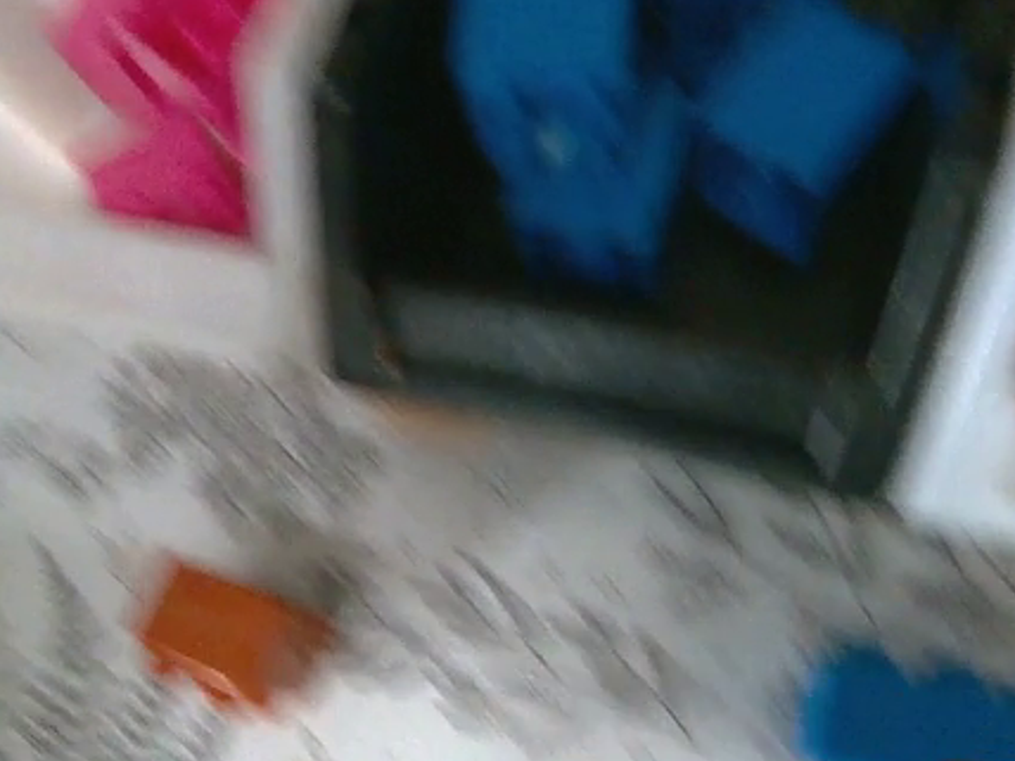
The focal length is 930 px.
The longest measurement of the orange lego at (247, 646) is around 3.6 centimetres.
The Euclidean distance from the blue lego at (816, 84) to the orange lego at (247, 646) measures 16.8 centimetres.
Seen from the camera, the blue lego at (816, 84) lies at a depth of 19.7 centimetres.
The physical width of the blue lego at (816, 84) comes out to 3.8 centimetres.
Width-wise, the orange lego at (247, 646) comes in at 2.4 centimetres.
